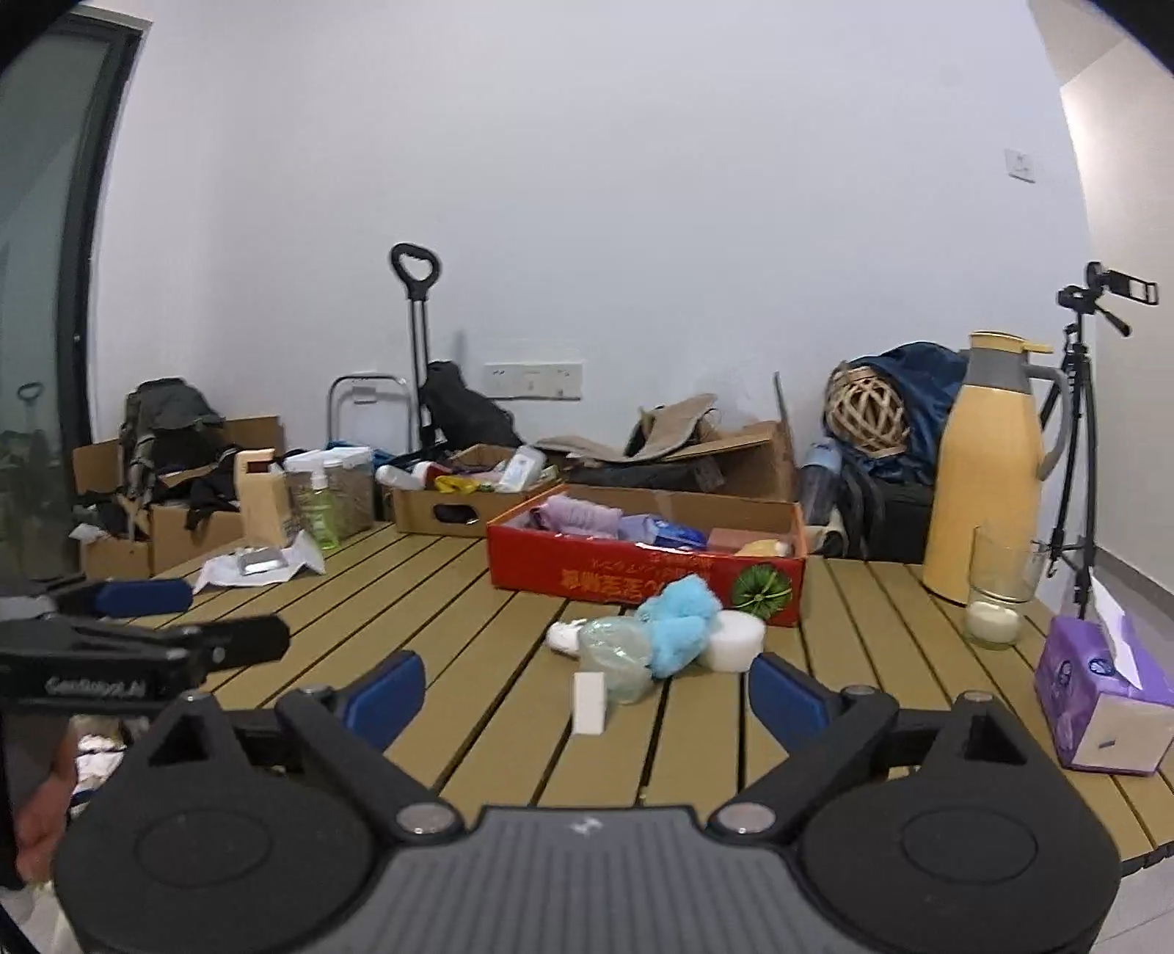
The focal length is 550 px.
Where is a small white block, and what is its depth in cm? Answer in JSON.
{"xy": [589, 703], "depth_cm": 35.6}
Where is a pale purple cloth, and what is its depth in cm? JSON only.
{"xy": [580, 514], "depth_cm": 62.3}
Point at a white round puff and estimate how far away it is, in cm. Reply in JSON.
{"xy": [731, 641], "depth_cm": 41.6}
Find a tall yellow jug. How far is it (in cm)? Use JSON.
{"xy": [991, 470], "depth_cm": 46.5}
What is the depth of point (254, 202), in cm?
130.0
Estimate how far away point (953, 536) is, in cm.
51.5
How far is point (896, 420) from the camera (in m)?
0.949
